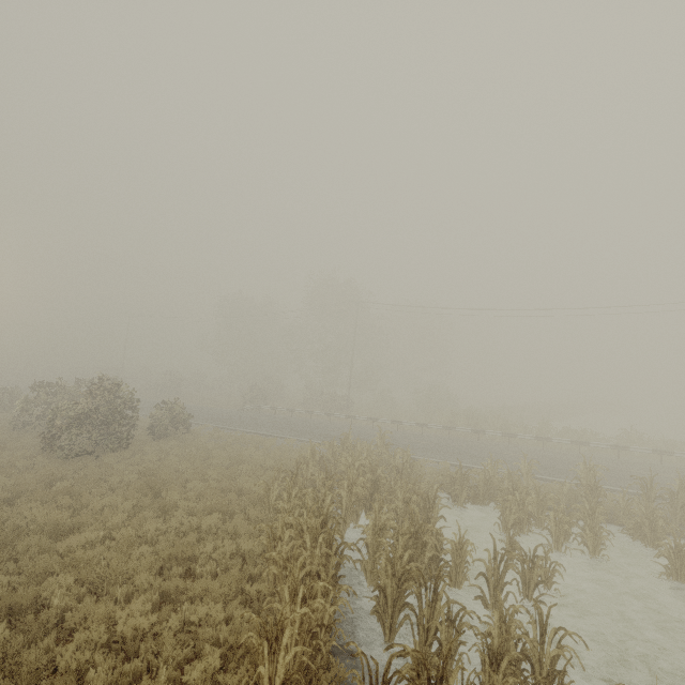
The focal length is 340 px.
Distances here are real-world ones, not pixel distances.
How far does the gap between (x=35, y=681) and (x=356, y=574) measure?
602cm

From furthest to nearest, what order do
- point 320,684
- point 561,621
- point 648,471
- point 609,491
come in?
point 648,471 → point 609,491 → point 561,621 → point 320,684

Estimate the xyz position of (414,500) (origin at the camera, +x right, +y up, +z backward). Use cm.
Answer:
(220, -480, -1042)

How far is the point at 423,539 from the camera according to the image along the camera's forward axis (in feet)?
26.0

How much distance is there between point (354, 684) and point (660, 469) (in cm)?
2094

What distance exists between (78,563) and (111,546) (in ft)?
2.29

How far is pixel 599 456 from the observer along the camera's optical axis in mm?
21781

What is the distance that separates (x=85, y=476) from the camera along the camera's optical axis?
42.2 feet

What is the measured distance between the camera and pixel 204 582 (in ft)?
22.9

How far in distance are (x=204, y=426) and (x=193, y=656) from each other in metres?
20.8

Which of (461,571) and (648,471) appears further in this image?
(648,471)

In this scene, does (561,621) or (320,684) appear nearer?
(320,684)

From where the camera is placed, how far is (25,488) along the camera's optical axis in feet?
37.6

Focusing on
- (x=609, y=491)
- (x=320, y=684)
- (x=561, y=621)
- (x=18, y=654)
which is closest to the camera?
(x=320, y=684)

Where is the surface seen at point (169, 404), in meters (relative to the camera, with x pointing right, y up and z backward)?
(-10.41, -3.71, -20.62)

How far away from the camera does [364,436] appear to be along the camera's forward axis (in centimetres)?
2331

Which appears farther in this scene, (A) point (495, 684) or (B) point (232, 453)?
(B) point (232, 453)

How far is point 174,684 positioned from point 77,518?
6.24m

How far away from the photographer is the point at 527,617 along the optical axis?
25.1 ft

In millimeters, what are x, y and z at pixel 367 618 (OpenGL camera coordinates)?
(514, -5636, -7004)

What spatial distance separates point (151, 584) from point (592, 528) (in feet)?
38.0

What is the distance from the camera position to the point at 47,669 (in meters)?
5.38
